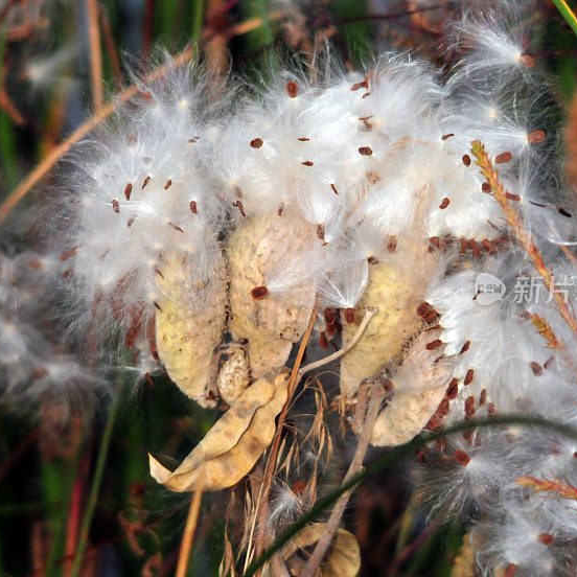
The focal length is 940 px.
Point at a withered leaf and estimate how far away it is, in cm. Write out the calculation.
Location: (230, 440)
Edge pixels: (174, 490), (287, 386)
Span in the image = √((287 - 174)² + (490 - 386)²) = 154 px
Real span ≈ 7.4 cm
Distance from the camera = focal length · real span / span in the image = 940 · 7.4 / 154 = 45.2 cm
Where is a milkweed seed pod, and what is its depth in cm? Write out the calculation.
Location: (263, 287)
Edge pixels: (261, 375), (270, 214)
Span in the image = √((270 - 261)² + (375 - 214)²) = 161 px
Real span ≈ 7.6 cm
Distance from the camera = focal length · real span / span in the image = 940 · 7.6 / 161 = 44.4 cm
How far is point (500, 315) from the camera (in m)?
0.473
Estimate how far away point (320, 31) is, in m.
0.568
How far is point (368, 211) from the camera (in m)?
0.445
